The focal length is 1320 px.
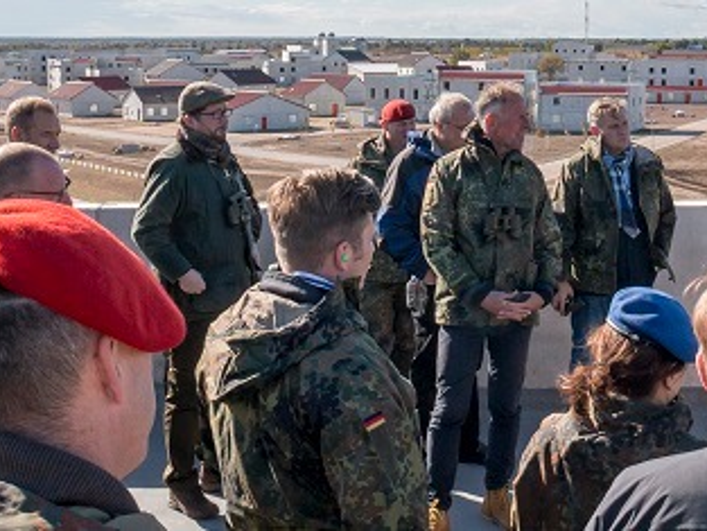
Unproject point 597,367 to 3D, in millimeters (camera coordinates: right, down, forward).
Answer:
(546, 228, 2932)

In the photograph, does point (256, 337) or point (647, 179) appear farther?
point (647, 179)

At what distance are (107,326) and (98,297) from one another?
4cm

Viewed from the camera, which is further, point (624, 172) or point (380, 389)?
point (624, 172)

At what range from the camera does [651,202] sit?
19.6 ft

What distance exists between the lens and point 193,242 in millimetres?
5410

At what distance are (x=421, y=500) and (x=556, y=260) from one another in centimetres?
253

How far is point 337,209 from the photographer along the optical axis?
3.25 metres

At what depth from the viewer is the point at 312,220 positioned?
127 inches

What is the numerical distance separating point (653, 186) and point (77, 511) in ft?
15.3

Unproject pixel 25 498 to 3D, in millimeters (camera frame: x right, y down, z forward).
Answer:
(-393, 280, 1624)

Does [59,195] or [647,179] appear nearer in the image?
[59,195]

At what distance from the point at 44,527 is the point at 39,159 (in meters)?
2.73

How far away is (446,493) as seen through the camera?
516 cm

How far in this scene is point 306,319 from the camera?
302cm

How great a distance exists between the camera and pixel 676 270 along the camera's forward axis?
22.6ft

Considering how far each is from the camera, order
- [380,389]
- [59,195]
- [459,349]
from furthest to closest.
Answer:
[459,349] > [59,195] > [380,389]

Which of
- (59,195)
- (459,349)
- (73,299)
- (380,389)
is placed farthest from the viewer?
(459,349)

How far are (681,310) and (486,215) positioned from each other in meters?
2.32

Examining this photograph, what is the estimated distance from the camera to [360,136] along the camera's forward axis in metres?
77.8

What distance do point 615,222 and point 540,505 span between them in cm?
309

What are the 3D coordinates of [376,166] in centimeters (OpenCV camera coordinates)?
(11, -50, 668)

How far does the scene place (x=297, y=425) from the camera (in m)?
3.03
